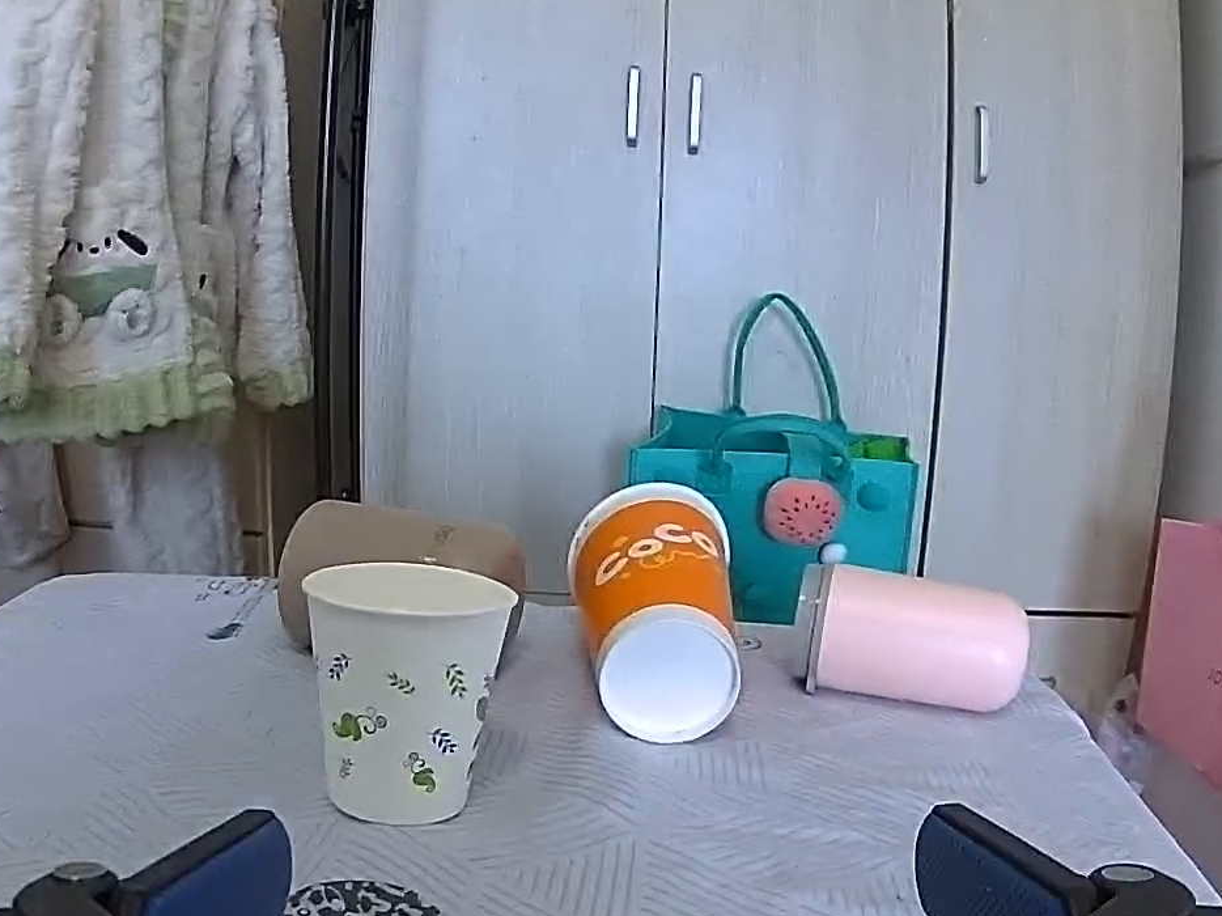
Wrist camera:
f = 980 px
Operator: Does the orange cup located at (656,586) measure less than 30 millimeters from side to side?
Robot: No.
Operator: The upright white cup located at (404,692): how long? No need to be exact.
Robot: 99 millimeters.
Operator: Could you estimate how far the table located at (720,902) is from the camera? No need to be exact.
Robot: 302 millimeters.
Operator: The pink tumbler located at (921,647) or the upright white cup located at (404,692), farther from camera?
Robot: The pink tumbler.
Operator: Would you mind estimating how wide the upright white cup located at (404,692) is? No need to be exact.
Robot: 60 millimeters.
